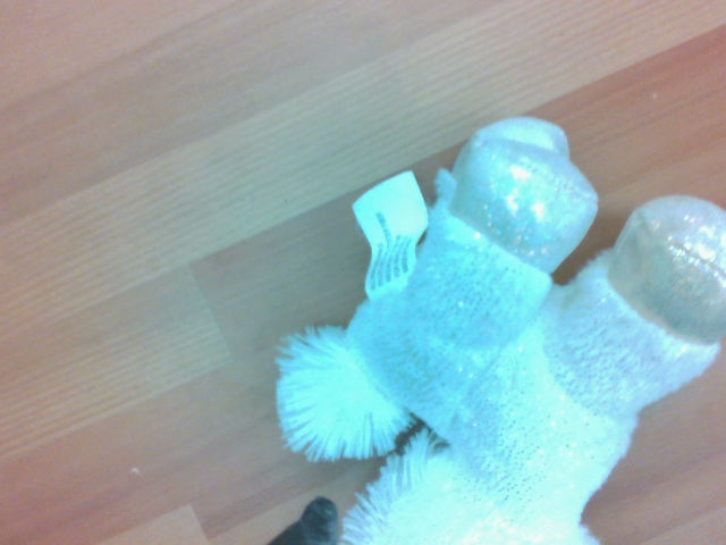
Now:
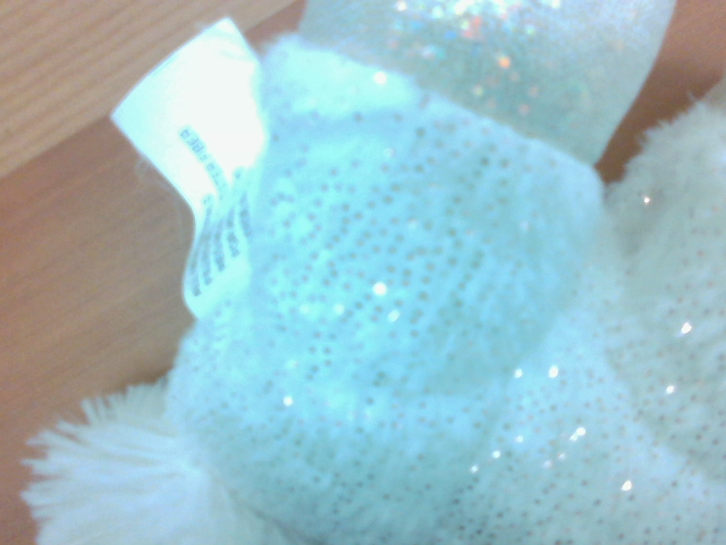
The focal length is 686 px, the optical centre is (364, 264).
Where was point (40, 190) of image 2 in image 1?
[298, 233]
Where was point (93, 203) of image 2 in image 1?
[324, 243]
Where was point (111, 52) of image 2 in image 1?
[343, 166]
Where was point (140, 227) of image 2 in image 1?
[345, 259]
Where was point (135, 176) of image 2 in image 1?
[347, 232]
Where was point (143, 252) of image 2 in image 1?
[345, 272]
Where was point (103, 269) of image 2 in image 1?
[324, 278]
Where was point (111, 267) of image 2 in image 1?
[328, 277]
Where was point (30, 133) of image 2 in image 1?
[296, 203]
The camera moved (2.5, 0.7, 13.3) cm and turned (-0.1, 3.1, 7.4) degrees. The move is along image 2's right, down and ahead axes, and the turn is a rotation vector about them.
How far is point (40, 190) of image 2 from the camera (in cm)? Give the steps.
In image 1: (298, 233)
Lens distortion: small
Without the rotation = (298, 233) rotated by (0.1, -3.1, -7.4) degrees = (257, 243)
Parallax in x = 257 - 40 = 217 px
Pixels from centre = 257 - 364 = -107 px
Depth = (focal length × move right - pixels from centre × move ahead) / parallax = (686 × 2.5 - (-107) × 13.3) / 217 = (1715 - (-1423.1)) / 217 = 3138.1 / 217 = 14.5 cm
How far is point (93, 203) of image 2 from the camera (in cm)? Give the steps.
In image 1: (324, 243)
Lens distortion: small
Without the rotation = (324, 243) rotated by (0.1, -3.1, -7.4) degrees = (284, 249)
Parallax in x = 284 - 93 = 191 px
Pixels from centre = 284 - 364 = -80 px
Depth = (focal length × move right - pixels from centre × move ahead) / parallax = (686 × 2.5 - (-80) × 13.3) / 191 = (1715 - (-1064)) / 191 = 2779 / 191 = 14.5 cm
